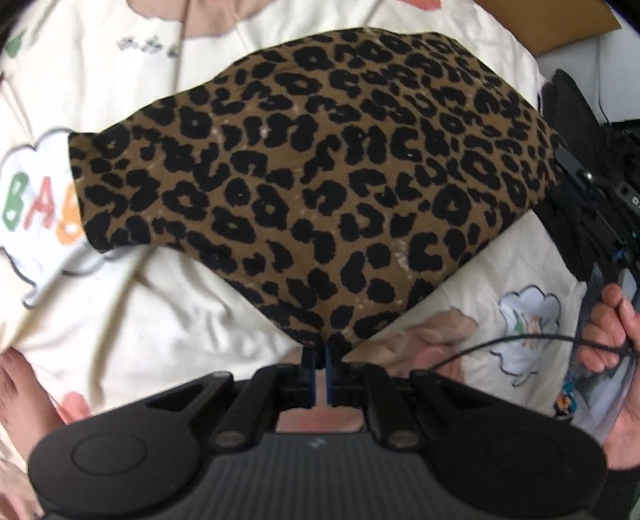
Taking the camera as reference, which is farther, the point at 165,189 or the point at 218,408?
the point at 165,189

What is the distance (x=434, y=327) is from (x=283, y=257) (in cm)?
15.4

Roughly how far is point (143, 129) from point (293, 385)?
0.175 meters

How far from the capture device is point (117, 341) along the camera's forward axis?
168 mm

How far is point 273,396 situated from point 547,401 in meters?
0.532

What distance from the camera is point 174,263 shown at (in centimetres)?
17.8

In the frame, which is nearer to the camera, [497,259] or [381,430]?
[381,430]

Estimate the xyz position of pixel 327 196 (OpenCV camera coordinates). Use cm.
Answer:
(0.8, -5.7, 18.3)

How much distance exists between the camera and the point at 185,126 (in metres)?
0.153

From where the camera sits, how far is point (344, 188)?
0.185m

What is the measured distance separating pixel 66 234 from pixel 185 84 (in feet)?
0.447

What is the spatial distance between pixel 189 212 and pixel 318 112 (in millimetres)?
107

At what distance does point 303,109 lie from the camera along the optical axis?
17.3 centimetres

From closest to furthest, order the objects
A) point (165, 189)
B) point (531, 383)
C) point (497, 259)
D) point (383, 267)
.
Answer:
point (165, 189) → point (383, 267) → point (497, 259) → point (531, 383)

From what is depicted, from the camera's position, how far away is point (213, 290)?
0.621 ft

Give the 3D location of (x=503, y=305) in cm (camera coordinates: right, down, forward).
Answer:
(20.7, 2.1, 27.9)

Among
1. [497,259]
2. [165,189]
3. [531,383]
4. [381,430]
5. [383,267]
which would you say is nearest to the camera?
[381,430]

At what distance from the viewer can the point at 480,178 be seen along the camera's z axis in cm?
20.7

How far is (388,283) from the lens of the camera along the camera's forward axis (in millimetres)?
187

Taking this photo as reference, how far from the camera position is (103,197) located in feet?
0.471

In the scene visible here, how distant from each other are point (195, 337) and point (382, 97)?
0.219 meters

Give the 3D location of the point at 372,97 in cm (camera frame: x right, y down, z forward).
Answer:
(4.2, -13.8, 18.2)
